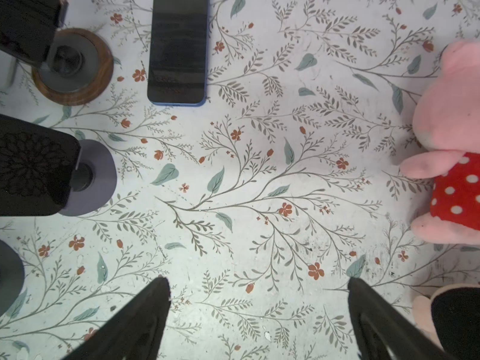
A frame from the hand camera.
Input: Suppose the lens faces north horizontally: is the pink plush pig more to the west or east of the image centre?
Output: East.
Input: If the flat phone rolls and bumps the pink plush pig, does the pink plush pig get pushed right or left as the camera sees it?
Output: Right.
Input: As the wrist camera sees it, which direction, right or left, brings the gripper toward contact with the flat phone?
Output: Left.
